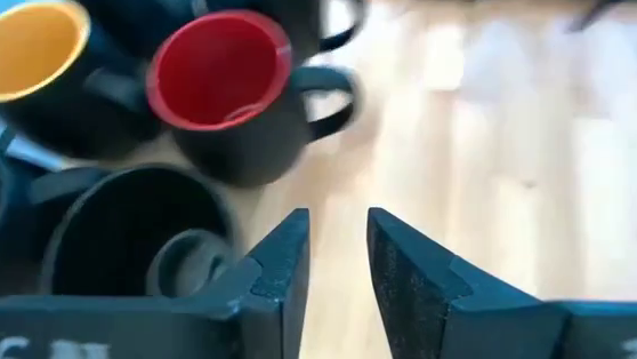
Operator: Is the mug seen at (43, 84) located at the right of the gripper, in this picture? Answer yes or no.
Robot: no
Operator: How far is the mug seen at (43, 84) in front of your fingers, counting only the gripper's forward direction? Roughly is fine. Reply in plain English.
Robot: Counting only the direction the gripper points, the mug seen at (43, 84) is ahead of the jaw tips by 5 in.
Operator: Looking at the wrist feed, should the fingers be moved up or down to point at the mug seen at (43, 84)? Reply in plain English.
Robot: In the camera picture, the jaws need to travel toward the mug seen at (43, 84) by going up.
